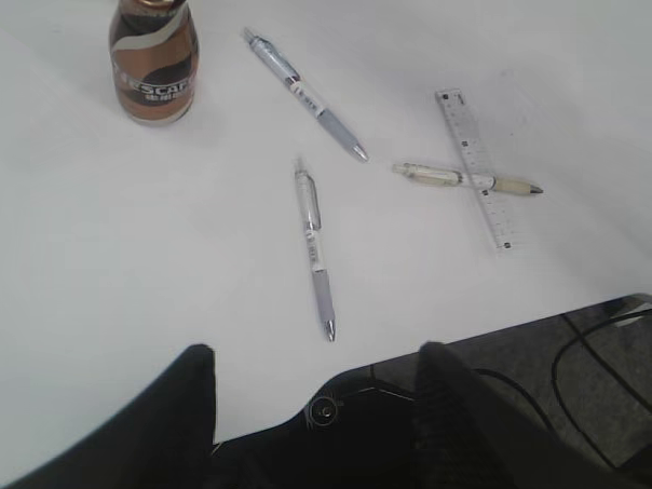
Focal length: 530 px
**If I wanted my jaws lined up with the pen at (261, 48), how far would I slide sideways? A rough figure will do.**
Probably 0.04 m left.

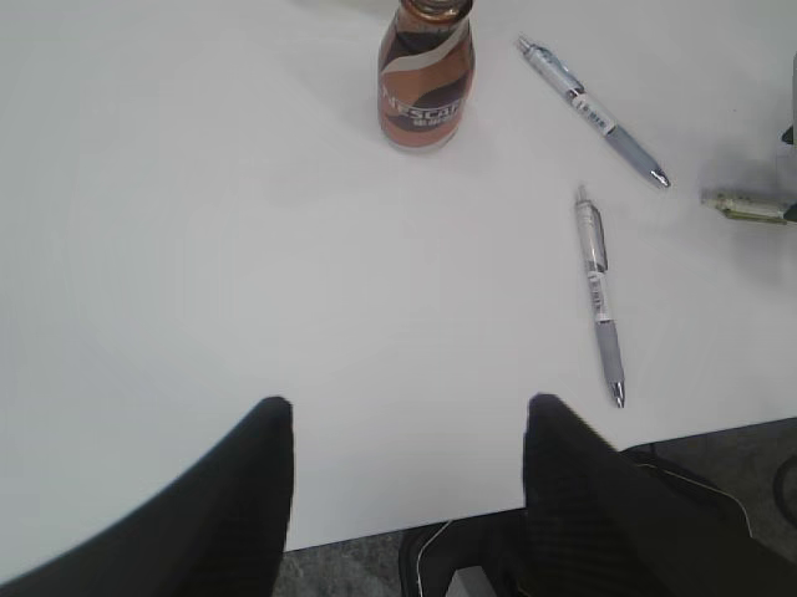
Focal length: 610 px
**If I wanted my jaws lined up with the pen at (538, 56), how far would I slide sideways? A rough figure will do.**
Probably 0.09 m right.

